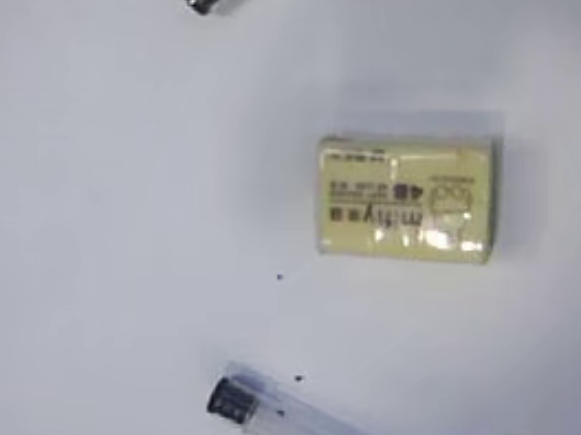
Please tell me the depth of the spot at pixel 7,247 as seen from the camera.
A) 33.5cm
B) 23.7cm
B
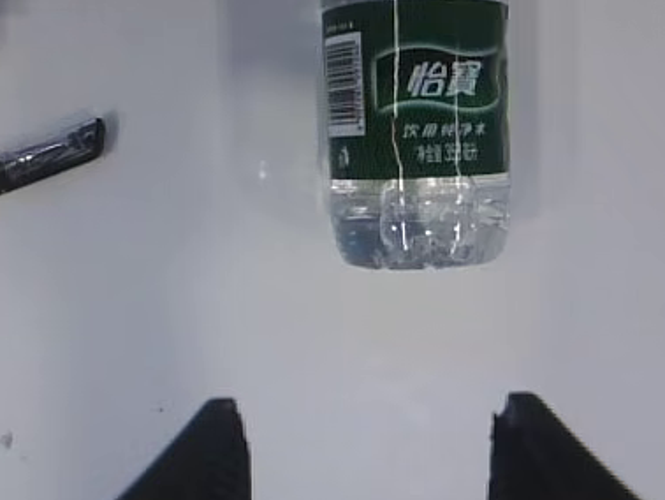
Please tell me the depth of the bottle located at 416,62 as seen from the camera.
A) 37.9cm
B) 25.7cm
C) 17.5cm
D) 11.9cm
B
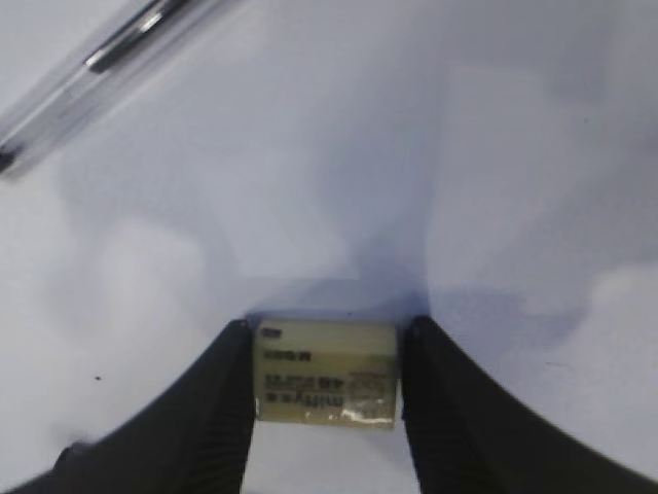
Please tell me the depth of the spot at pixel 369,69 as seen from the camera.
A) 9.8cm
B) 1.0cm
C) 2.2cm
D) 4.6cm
A
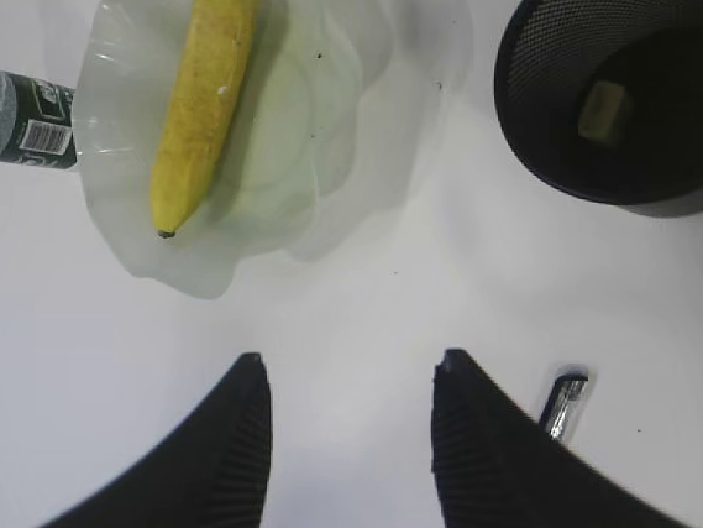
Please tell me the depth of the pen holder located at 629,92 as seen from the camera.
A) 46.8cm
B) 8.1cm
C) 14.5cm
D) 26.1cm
D
